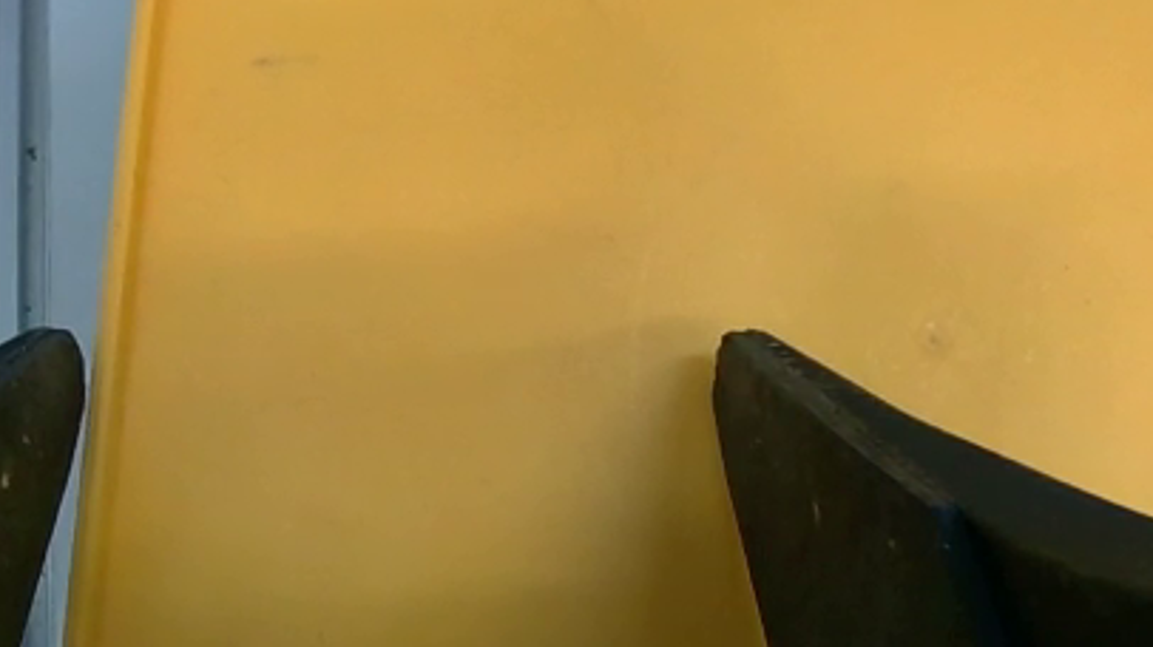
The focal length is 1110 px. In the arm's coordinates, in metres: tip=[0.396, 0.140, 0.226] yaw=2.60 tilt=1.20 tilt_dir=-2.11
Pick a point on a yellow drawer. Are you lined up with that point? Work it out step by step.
Yellow drawer: pixel (660, 163)
Spot straight below the gripper: (397, 364)
Offset right in the image ≈ 0.039 m
Offset up in the image ≈ 0.029 m
Image right, in the arm's axes = (cos(yaw), sin(yaw)) = (cos(2.60), sin(2.60)) = (-0.857, 0.516)
Image up, in the arm's axes = (-sin(yaw), cos(yaw)) = (-0.516, -0.857)
Move = offset right × image right + offset up × image up = 0.039 × (-0.857, 0.516) + 0.029 × (-0.516, -0.857) = (-0.048, -0.005) m
Goal = tip + move = (0.396, 0.140) + (-0.048, -0.005) = (0.348, 0.135) m
Length of the move = √((-0.048)² + (-0.005)²) = 0.048 m
Lined up (within 0.02 m)? 0.048 ≥ 0.02, so no
